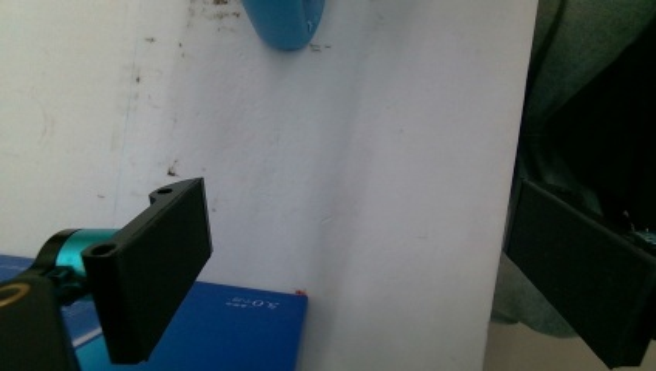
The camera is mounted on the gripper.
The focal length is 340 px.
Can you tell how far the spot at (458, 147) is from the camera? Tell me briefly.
The spot at (458, 147) sits about 253 mm away.
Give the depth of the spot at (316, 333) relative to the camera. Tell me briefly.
Looks like 255 mm.
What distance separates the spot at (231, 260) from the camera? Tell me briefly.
I'd estimate 255 mm.
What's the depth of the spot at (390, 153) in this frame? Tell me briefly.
I'd estimate 253 mm.
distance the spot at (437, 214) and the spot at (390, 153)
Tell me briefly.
roughly 58 mm
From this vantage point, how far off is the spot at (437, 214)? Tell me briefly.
254 mm from the camera.
